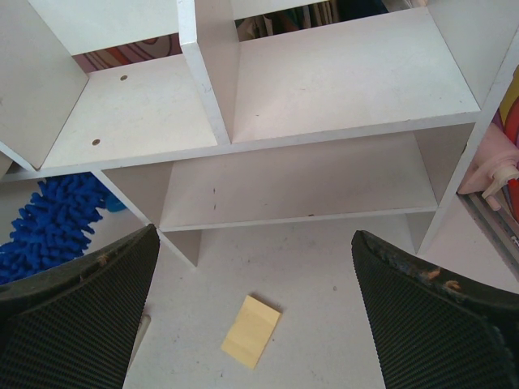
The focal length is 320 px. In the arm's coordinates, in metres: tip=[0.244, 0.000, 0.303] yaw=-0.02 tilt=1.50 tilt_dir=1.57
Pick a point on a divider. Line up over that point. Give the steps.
Divider: pixel (209, 44)
Going straight down, the gripper lands at: (313, 352)
Error right in the image ≈ -0.029 m
Error up in the image ≈ 0.137 m
Image right, in the arm's axes = (cos(yaw), sin(yaw)) = (cos(-0.02), sin(-0.02)) = (1.000, -0.020)
Image up, in the arm's axes = (-sin(yaw), cos(yaw)) = (0.020, 1.000)
Move = error right × image right + error up × image up = -0.029 × (1.000, -0.020) + 0.137 × (0.020, 1.000) = (-0.026, 0.138) m
Target = tip + move = (0.244, 0.000) + (-0.026, 0.138) = (0.218, 0.138) m
Length of the move = √((-0.026)² + 0.138²) = 0.140 m
Lined up before moving (within 0.02 m)? 0.140 ≥ 0.02, so no
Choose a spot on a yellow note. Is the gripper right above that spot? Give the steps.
Yellow note: pixel (249, 334)
Going straight down, the gripper lands at: (313, 352)
Error right in the image ≈ -0.079 m
Error up in the image ≈ 0.023 m
Image right, in the arm's axes = (cos(yaw), sin(yaw)) = (cos(-0.02), sin(-0.02)) = (1.000, -0.020)
Image up, in the arm's axes = (-sin(yaw), cos(yaw)) = (0.020, 1.000)
Move = error right × image right + error up × image up = -0.079 × (1.000, -0.020) + 0.023 × (0.020, 1.000) = (-0.079, 0.025) m
Target = tip + move = (0.244, 0.000) + (-0.079, 0.025) = (0.165, 0.025) m
Length of the move = √((-0.079)² + 0.025²) = 0.083 m
Lined up (within 0.02 m)? 0.083 ≥ 0.02, so no
